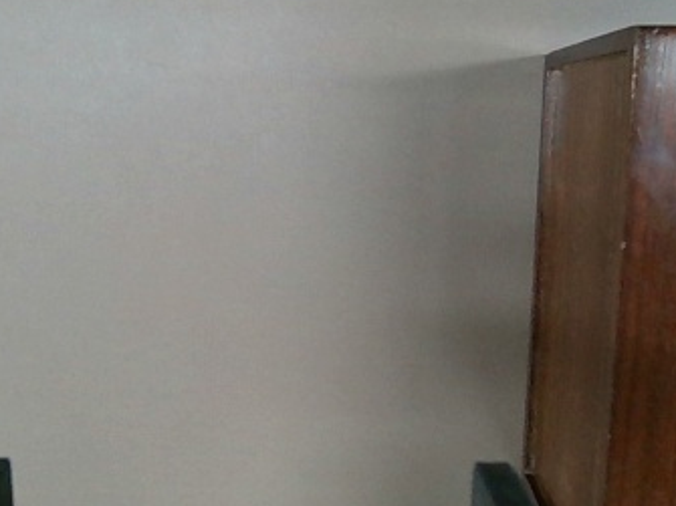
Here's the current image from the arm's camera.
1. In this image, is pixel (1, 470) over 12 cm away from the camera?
Yes
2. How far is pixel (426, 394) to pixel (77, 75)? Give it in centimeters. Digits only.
39.0
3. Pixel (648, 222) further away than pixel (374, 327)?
No
